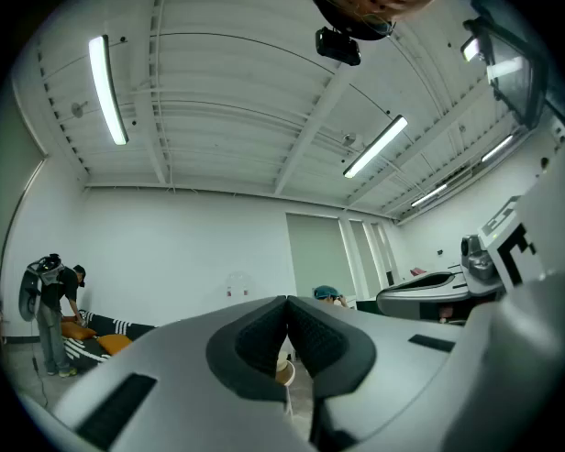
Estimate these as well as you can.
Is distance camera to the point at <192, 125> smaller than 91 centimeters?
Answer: no
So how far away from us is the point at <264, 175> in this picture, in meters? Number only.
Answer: 2.307
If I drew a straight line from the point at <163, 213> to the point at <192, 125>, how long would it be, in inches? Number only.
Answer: 55.7
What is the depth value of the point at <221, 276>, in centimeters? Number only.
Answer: 179.3
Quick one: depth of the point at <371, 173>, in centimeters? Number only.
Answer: 245.6
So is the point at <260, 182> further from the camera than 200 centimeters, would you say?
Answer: yes
